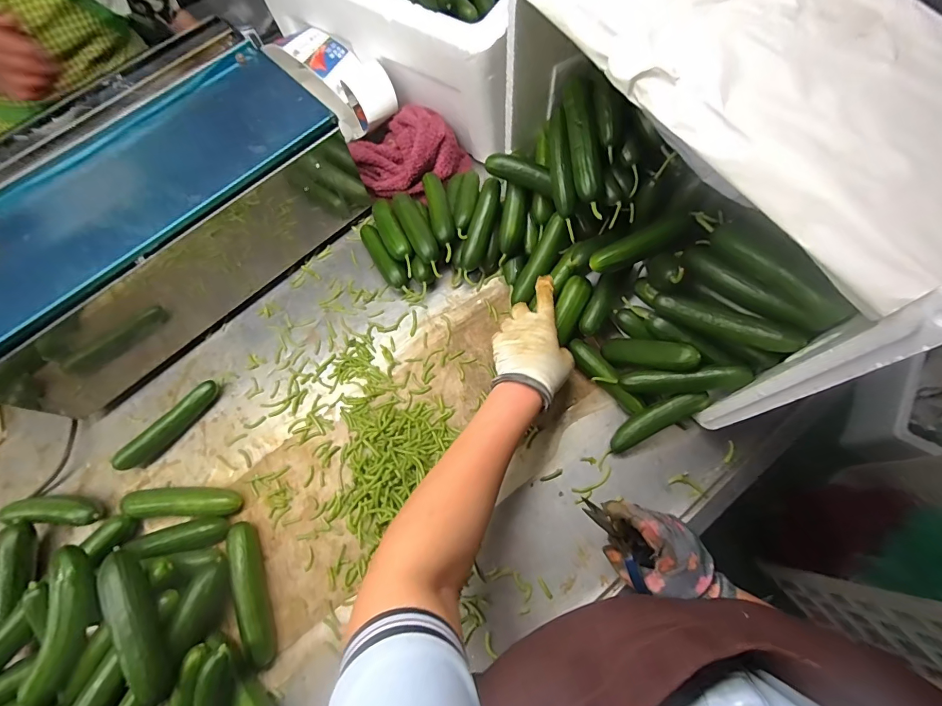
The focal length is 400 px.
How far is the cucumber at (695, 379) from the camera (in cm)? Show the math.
Edge pixels: (620, 384), (754, 378)
True span ≈ 14.7 cm
Span in the image = √((754 − 620)² + (384 − 378)²) = 134 px
Depth = focal length × true span / span in the image = 400 × 14.7 / 134 = 43.9 cm
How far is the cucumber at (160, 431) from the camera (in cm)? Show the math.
Edge pixels: (116, 470), (220, 384)
True span ≈ 17.3 cm
Span in the image = √((220 − 116)² + (470 − 384)²) = 135 px
Depth = focal length × true span / span in the image = 400 × 17.3 / 135 = 51.3 cm
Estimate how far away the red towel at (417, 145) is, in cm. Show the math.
Edge pixels: (364, 185), (452, 129)
True span ≈ 15.7 cm
Span in the image = √((452 − 364)² + (185 − 129)²) = 104 px
Depth = focal length × true span / span in the image = 400 × 15.7 / 104 = 60.4 cm
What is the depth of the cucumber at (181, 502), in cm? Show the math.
Edge pixels: (119, 504), (244, 500)
True span ≈ 14.8 cm
Span in the image = √((244 − 119)² + (504 − 500)²) = 125 px
Depth = focal length × true span / span in the image = 400 × 14.8 / 125 = 47.4 cm
